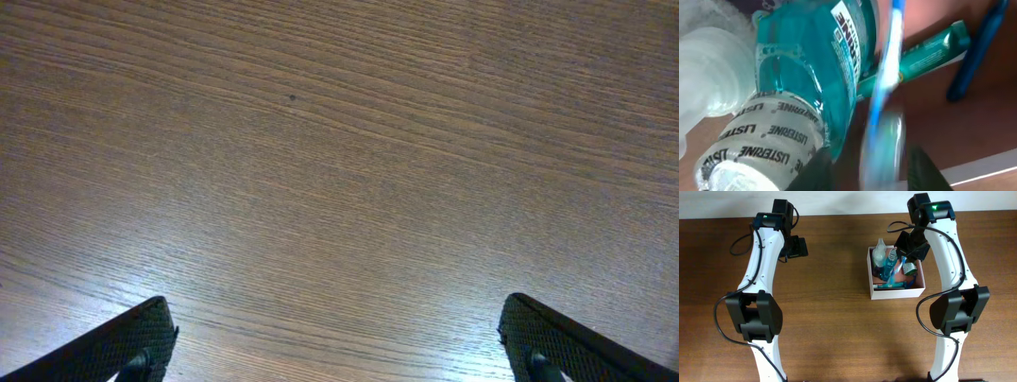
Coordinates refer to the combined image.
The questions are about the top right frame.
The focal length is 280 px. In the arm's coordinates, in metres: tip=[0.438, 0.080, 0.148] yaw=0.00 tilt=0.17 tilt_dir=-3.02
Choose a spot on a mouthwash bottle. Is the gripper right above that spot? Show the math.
Mouthwash bottle: at (803, 67)
Where the gripper would land: (894, 21)
Error right in the picture ≈ -0.025 m
Error up in the picture ≈ 0.024 m (as if seen from straight overhead; perspective puts the point's pixel below the landing spot)
Picture right, in the arm's axes = (cos(yaw), sin(yaw)) = (cos(0.00), sin(0.00)) = (1.000, 0.000)
Picture up, in the arm's axes = (-sin(yaw), cos(yaw)) = (0.000, 1.000)
Move = error right · picture right + error up · picture up = -0.025 · (1.000, 0.000) + 0.024 · (0.000, 1.000) = (-0.025, 0.024) m
Goal = tip + move = (0.438, 0.080) + (-0.025, 0.024) = (0.413, 0.104) m
Distance to move = √((-0.025)² + 0.024²) = 0.035 m
Lined up (within 0.02 m)? 0.035 ≥ 0.02, so no
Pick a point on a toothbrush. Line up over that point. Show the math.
Toothbrush: at (893, 33)
Where the gripper would land: (894, 21)
Error right in the picture ≈ 0.000 m
Error up in the picture ≈ -0.009 m
Picture right, in the arm's axes = (cos(yaw), sin(yaw)) = (cos(0.00), sin(0.00)) = (1.000, 0.000)
Picture up, in the arm's axes = (-sin(yaw), cos(yaw)) = (0.000, 1.000)
Move = error right · picture right + error up · picture up = 0.000 · (1.000, 0.000) + (-0.009) · (0.000, 1.000) = (0.000, -0.009) m
Goal = tip + move = (0.438, 0.080) + (0.000, -0.009) = (0.438, 0.071) m
Distance to move = √(0.000² + (-0.009)²) = 0.009 m
Lined up before the move (within 0.02 m)? 0.009 < 0.02, so yes
